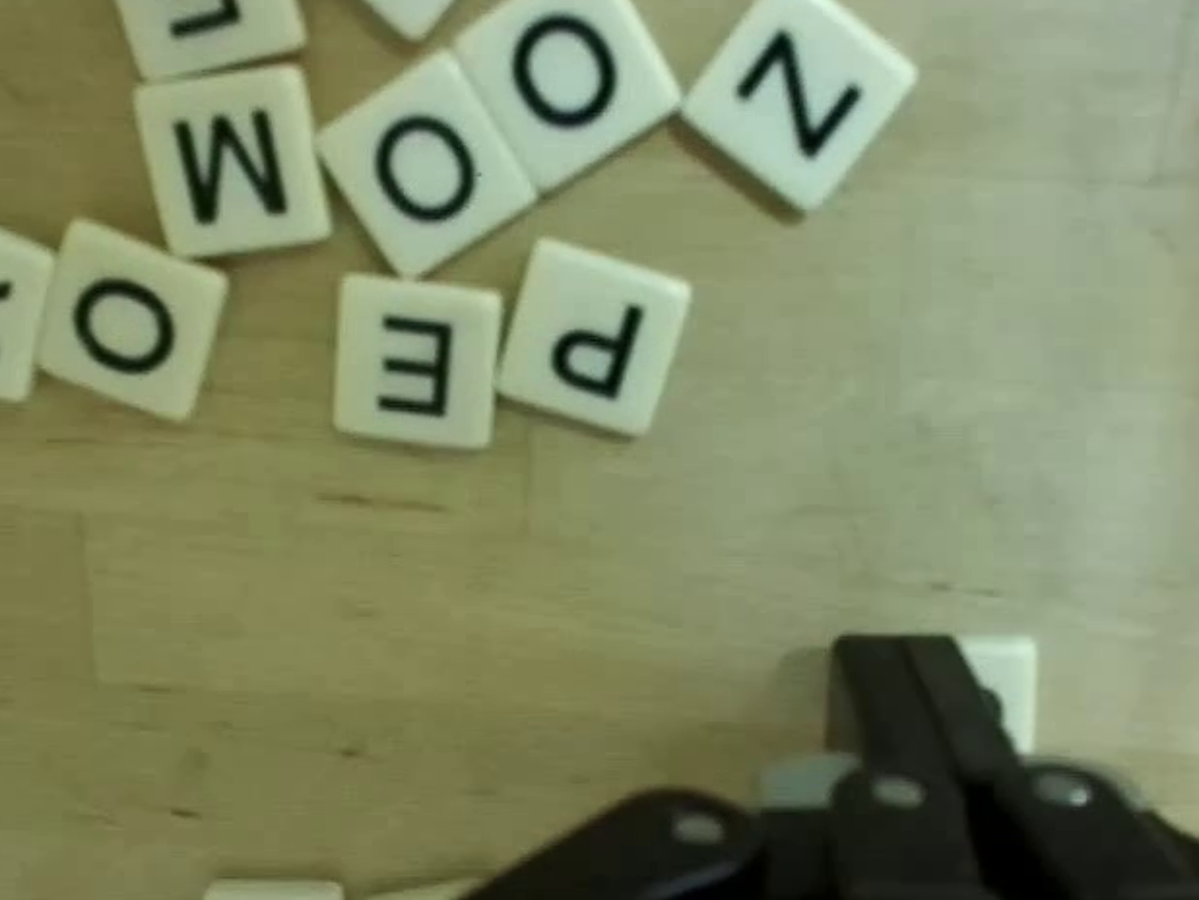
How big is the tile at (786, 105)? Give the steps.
Physical span ≈ 1.9 cm
Edge pixels: (741, 164), (856, 17)
Apparent span = √((856 − 741)² + (164 − 17)²) = 187 px
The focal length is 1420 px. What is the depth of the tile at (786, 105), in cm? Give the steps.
Distance = focal length × physical span ÷ apparent span = 1420 × 1.9 ÷ 187 = 14.4 cm
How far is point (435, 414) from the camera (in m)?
0.167
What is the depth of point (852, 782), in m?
0.130
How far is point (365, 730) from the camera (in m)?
0.187
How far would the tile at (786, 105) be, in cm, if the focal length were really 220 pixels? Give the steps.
Distance = focal length × physical span ÷ apparent span = 220 × 1.9 ÷ 187 = 2.2 cm
